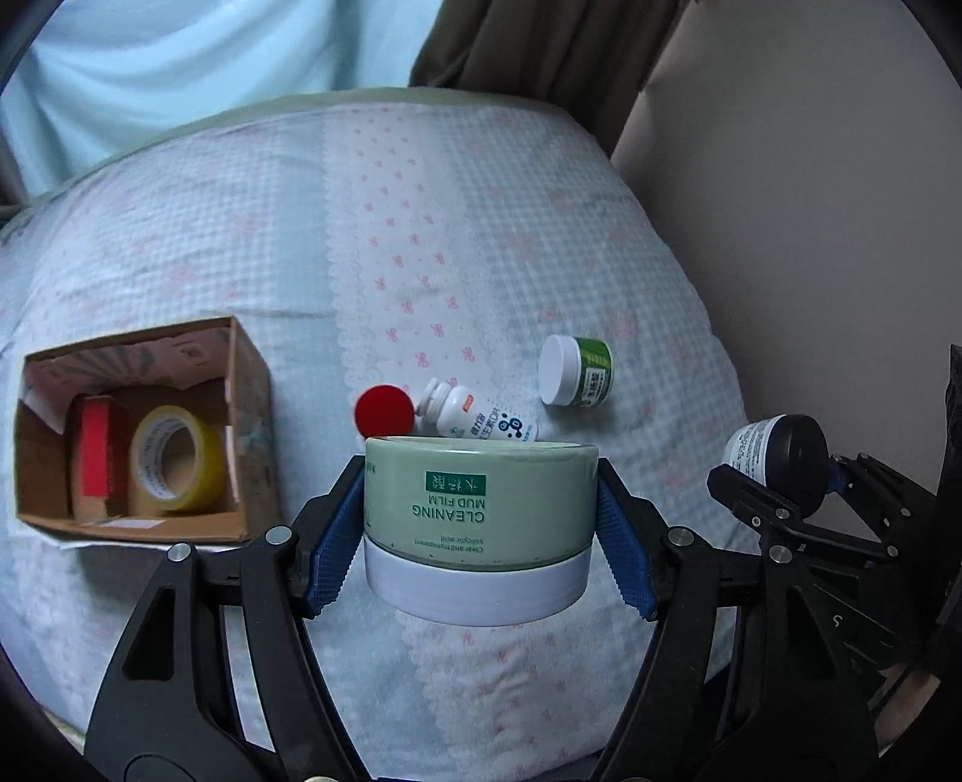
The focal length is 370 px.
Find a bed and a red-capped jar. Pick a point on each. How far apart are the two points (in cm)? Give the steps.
Bed: pixel (241, 253), depth ≈ 35.3 cm
Red-capped jar: pixel (383, 411), depth ≈ 29.9 cm
Difference across the image ≈ 26.3 cm
Depth difference = 35.3 - 29.9 = 5.4 cm
Total distance = √(difference across the image² + depth difference²) = √(26.3² + 5.4²) = 26.8 cm
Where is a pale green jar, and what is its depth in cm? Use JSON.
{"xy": [481, 506], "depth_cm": 7.1}
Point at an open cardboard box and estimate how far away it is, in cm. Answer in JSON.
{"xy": [250, 385], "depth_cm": 25.6}
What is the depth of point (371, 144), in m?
0.461
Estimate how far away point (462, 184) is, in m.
0.464
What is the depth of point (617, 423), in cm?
37.8
